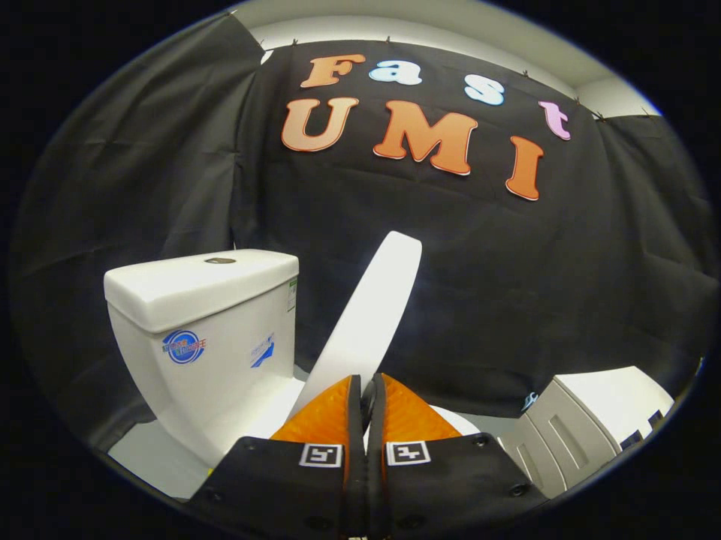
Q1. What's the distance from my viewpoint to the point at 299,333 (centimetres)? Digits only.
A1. 128.4

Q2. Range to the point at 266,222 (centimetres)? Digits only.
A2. 117.0

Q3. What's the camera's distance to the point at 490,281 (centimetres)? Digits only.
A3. 99.7

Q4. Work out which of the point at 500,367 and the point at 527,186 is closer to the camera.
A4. point at 527,186

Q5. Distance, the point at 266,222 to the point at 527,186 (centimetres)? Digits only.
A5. 131.6

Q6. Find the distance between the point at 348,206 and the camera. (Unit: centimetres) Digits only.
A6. 106.9

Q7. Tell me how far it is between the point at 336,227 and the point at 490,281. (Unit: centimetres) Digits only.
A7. 77.0

